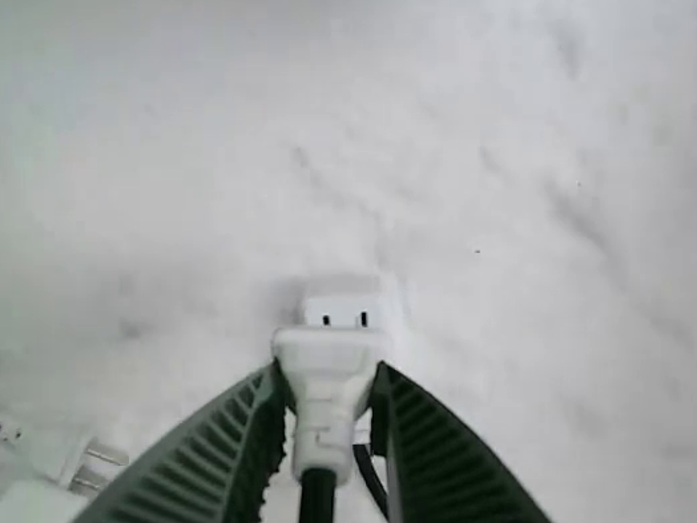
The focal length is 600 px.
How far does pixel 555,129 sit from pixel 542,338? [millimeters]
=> approx. 67 mm
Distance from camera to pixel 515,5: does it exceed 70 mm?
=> yes
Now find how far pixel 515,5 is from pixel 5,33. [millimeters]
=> approx. 162 mm
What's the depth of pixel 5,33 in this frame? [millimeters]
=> approx. 195 mm
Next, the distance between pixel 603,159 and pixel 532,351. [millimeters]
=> approx. 65 mm
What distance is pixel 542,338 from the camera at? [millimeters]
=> approx. 202 mm
